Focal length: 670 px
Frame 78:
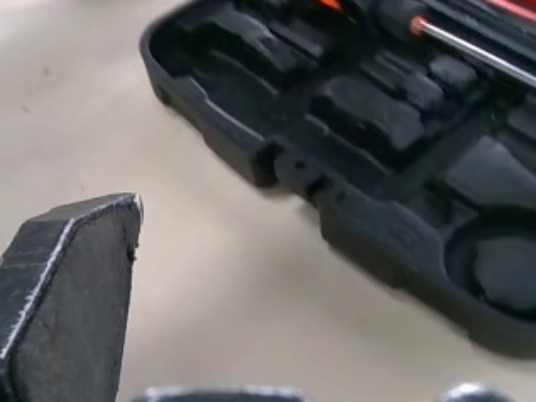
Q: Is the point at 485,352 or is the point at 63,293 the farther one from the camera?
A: The point at 485,352
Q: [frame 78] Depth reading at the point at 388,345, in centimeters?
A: About 24 centimeters
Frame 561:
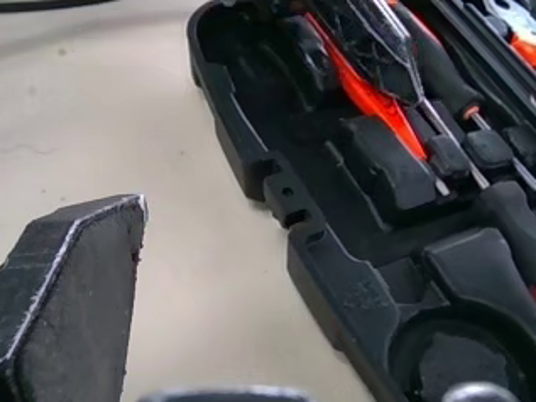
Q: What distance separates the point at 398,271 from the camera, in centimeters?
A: About 25 centimeters
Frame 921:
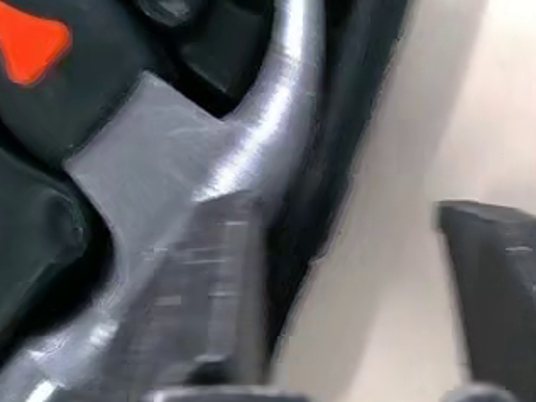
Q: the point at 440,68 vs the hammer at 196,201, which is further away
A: The point at 440,68
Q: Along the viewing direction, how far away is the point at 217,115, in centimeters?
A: About 12 centimeters
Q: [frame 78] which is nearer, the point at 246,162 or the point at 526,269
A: The point at 526,269
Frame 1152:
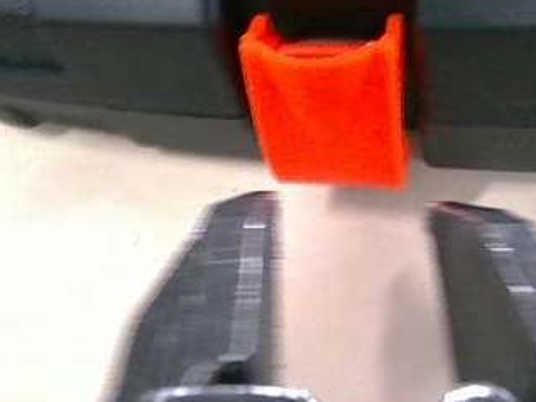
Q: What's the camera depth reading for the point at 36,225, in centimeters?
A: About 17 centimeters
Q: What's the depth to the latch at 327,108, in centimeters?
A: About 11 centimeters
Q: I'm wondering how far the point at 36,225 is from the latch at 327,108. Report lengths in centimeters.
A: About 9 centimeters
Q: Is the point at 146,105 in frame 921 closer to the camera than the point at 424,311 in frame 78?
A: Yes
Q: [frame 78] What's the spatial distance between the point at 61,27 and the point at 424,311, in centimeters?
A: About 25 centimeters
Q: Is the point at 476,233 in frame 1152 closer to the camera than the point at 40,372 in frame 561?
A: No
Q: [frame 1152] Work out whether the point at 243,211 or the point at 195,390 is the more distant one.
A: The point at 243,211
